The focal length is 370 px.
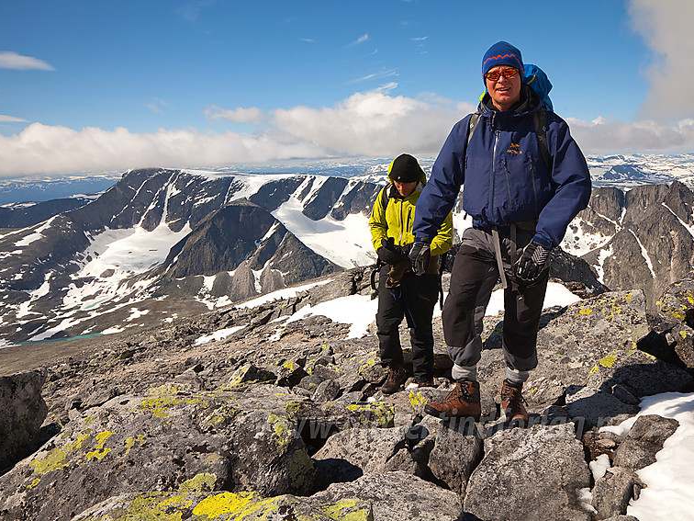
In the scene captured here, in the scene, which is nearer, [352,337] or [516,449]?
[516,449]

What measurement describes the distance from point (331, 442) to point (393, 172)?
4878 millimetres

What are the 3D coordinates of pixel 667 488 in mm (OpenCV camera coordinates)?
(3172, 2250, 3549)

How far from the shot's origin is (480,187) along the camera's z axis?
195 inches

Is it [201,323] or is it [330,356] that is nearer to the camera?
[330,356]

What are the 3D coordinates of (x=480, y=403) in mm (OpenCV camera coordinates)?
(2126, 2276, 5788)

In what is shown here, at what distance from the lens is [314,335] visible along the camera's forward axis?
17392mm

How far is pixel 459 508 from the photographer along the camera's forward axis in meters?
4.03

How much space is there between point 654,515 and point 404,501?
2.31 meters

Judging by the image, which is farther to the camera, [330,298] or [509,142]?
[330,298]

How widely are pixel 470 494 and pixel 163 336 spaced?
36.0 m

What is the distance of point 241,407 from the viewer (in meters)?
5.28

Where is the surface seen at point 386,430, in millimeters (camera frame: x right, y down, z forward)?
(581, 2508, 5418)

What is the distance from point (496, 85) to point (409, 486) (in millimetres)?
5004

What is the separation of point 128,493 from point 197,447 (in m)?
0.84

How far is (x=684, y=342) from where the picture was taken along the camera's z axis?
6511 millimetres

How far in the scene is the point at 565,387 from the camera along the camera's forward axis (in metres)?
6.46

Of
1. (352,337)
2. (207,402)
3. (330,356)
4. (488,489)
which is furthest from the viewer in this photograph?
(352,337)

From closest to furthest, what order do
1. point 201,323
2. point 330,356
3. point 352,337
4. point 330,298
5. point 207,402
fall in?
point 207,402, point 330,356, point 352,337, point 330,298, point 201,323

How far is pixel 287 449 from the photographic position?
14.8ft

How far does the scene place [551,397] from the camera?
6337mm

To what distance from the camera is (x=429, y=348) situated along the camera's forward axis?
25.1 ft

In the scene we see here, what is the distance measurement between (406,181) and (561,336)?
198 inches
